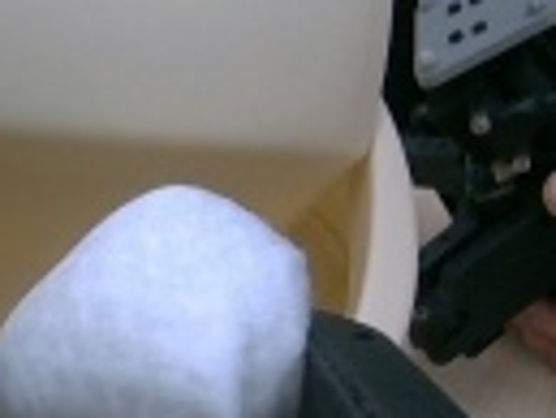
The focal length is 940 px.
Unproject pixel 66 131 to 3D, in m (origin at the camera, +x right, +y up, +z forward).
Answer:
(-0.031, 0.012, 0.138)

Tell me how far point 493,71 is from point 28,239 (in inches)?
8.21

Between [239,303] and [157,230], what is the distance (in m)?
0.01

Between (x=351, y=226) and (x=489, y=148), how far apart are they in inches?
6.59

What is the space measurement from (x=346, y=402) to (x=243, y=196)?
7.4 cm

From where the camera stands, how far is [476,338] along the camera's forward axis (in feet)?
1.11

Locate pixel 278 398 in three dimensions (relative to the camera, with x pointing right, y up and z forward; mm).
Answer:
(0, -19, 95)

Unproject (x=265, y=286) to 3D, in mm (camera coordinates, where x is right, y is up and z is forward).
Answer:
(-2, -8, 97)

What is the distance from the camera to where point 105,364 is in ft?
0.28

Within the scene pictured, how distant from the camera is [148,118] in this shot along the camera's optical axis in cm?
14.1

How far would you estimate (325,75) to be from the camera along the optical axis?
0.501 ft

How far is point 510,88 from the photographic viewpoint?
329 mm

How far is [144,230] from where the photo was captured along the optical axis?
0.316 feet

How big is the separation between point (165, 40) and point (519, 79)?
0.686 ft

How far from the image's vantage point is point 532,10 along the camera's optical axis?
12.48 inches

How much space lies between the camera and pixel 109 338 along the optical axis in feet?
0.28

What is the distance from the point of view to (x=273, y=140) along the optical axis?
0.15 m
